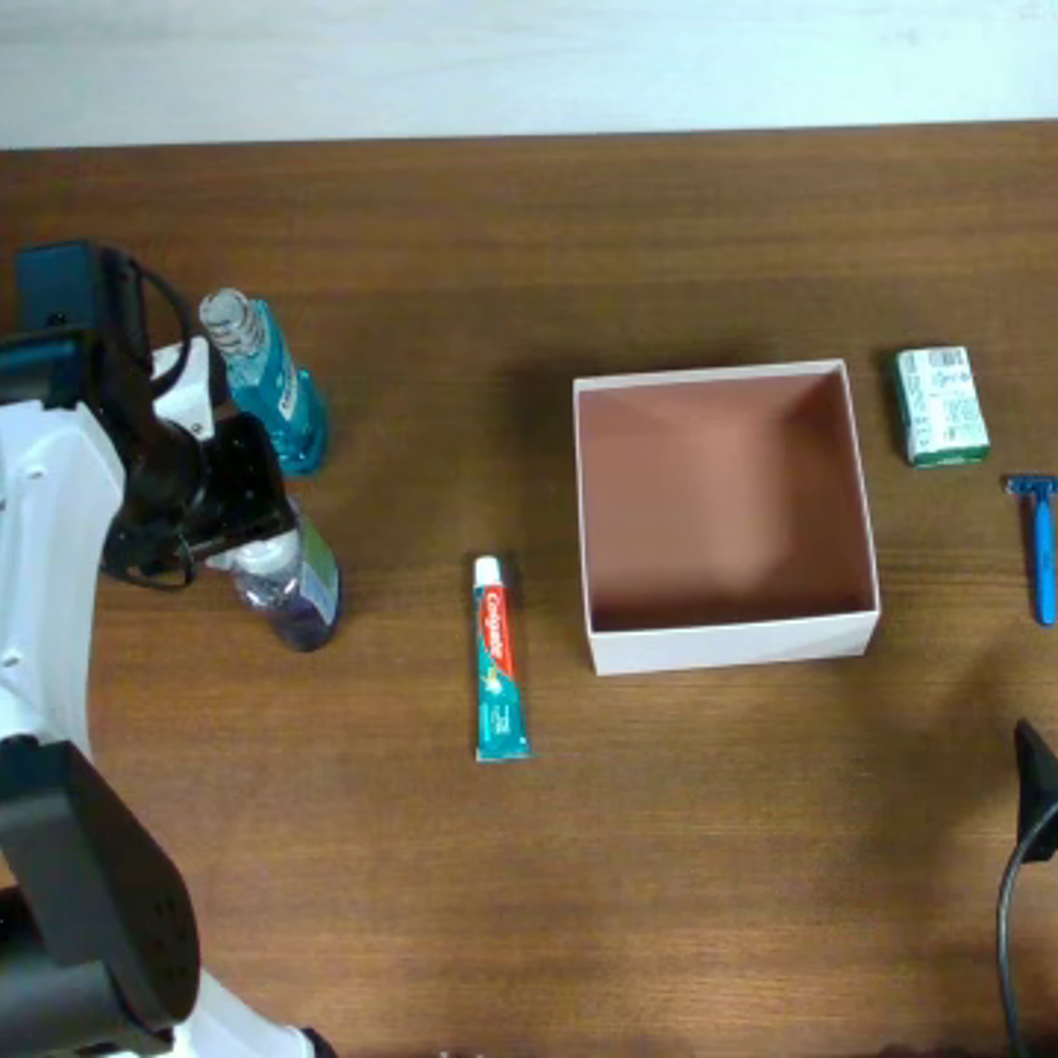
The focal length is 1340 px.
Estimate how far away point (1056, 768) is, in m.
0.737
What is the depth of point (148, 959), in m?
0.462
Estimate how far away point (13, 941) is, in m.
0.462
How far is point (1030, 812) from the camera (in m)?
0.765
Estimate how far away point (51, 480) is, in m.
0.530
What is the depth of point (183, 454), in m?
0.690
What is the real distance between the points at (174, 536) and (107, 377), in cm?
16.4
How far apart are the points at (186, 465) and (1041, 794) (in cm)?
48.2
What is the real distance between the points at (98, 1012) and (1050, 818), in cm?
47.0
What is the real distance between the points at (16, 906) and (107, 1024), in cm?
5.3
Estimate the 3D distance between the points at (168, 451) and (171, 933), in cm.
27.3
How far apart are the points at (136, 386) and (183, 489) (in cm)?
9.5
